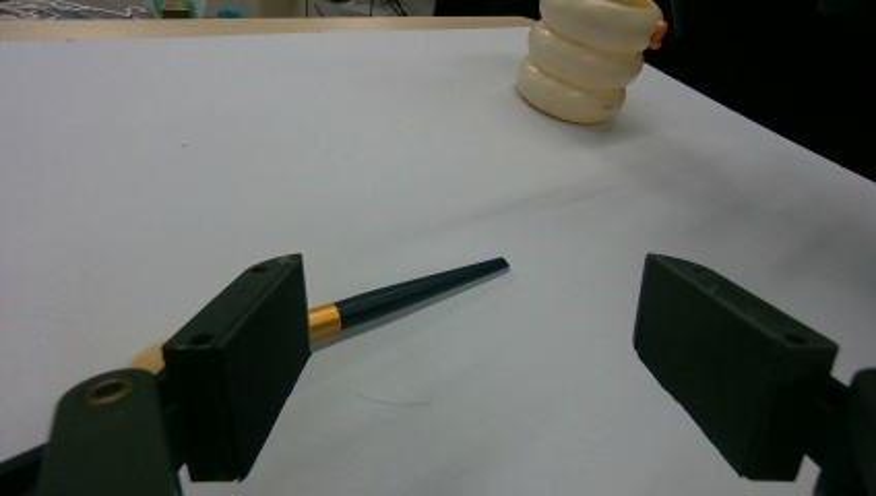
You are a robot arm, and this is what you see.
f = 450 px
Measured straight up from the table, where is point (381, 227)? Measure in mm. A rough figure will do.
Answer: 0 millimeters.
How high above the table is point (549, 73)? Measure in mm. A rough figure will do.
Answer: 36 millimeters.
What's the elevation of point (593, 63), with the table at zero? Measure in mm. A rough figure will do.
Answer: 58 millimeters.
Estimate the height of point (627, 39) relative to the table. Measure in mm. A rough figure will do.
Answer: 81 millimeters.
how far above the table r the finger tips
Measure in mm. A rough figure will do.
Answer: 94 millimeters.
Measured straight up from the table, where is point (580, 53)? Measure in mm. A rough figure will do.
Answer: 62 millimeters.
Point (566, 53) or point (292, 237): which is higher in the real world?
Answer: Point (566, 53).
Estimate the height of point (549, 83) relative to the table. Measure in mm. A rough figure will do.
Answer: 29 millimeters.
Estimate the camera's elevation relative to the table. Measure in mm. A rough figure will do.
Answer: 175 millimeters.
